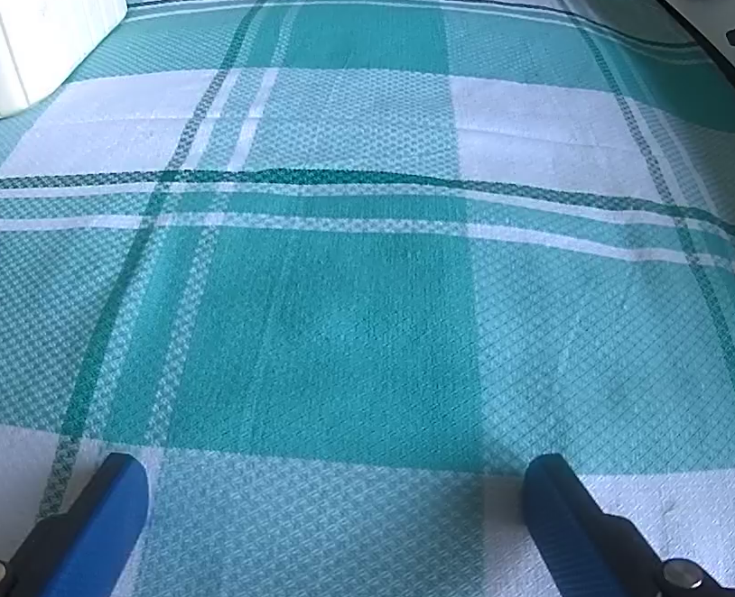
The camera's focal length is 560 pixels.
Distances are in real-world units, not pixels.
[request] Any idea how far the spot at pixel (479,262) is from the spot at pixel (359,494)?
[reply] 7.6 cm
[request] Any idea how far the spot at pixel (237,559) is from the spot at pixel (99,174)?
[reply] 14.3 cm
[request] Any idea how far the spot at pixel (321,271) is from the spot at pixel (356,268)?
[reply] 1.0 cm
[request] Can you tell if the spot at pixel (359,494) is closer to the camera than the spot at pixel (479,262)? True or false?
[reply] True
